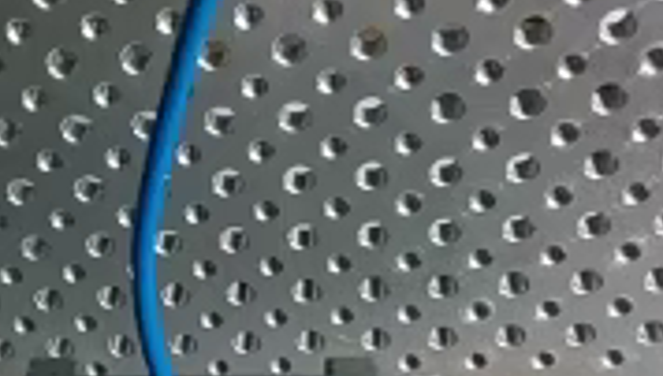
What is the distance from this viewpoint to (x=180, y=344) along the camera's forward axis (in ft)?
1.147

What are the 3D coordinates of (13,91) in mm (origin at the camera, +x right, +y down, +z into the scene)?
(-86, -26, 297)

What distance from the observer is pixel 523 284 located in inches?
13.27

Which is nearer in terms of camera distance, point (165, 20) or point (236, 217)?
point (165, 20)

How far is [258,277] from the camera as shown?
0.334 meters

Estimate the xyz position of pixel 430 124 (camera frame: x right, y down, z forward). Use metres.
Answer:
(0.026, -0.017, 0.305)

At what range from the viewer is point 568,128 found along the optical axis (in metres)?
0.309

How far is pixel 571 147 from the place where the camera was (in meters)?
0.309

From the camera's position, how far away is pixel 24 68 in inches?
11.54

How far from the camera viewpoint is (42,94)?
0.301 metres

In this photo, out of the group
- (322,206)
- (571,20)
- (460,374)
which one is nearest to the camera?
(571,20)

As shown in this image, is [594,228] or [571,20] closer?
[571,20]

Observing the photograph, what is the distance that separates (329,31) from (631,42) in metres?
0.074

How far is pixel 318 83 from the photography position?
0.979ft

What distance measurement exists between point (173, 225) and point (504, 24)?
107mm

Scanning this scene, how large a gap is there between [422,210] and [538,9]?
0.064 metres

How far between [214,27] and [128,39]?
0.074 feet

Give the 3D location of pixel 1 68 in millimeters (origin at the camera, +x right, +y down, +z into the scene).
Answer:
(-88, -32, 293)

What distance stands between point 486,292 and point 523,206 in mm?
31

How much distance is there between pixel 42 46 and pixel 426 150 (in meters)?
0.106

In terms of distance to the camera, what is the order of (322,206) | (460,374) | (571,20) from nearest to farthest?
(571,20), (322,206), (460,374)

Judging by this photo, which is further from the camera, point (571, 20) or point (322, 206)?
point (322, 206)

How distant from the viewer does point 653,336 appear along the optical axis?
0.349 metres
